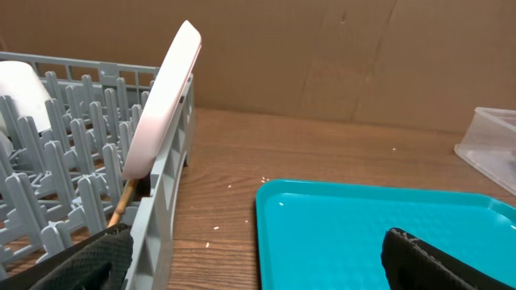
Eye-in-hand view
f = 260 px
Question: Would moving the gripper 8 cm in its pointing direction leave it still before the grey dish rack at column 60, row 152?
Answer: Yes.

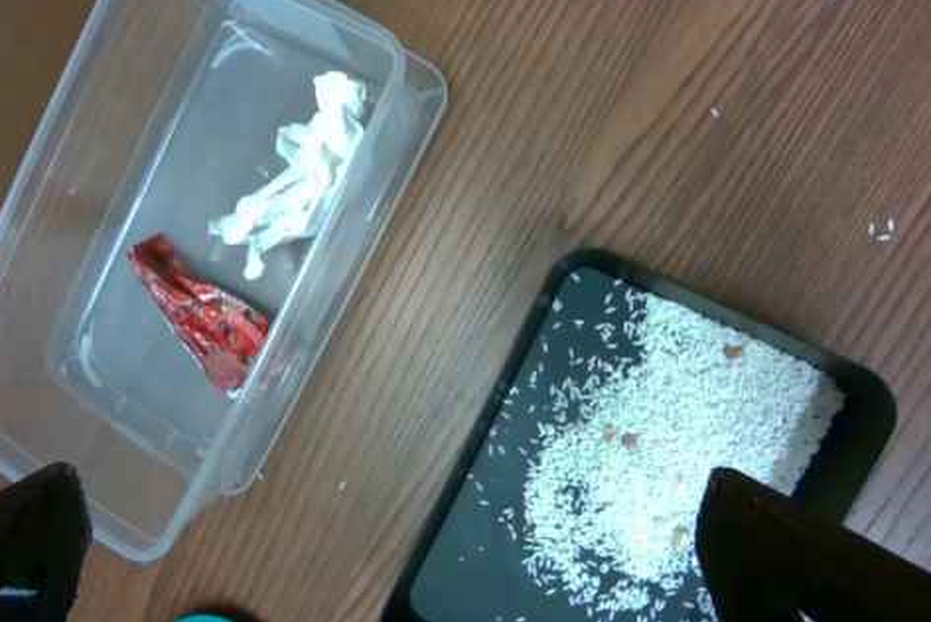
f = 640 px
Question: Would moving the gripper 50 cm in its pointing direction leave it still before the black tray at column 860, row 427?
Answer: No.

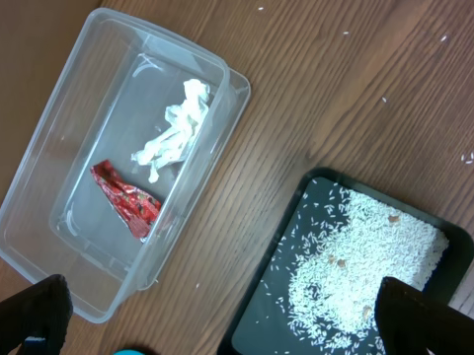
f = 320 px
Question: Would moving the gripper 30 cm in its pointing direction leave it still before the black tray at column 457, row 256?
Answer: No.

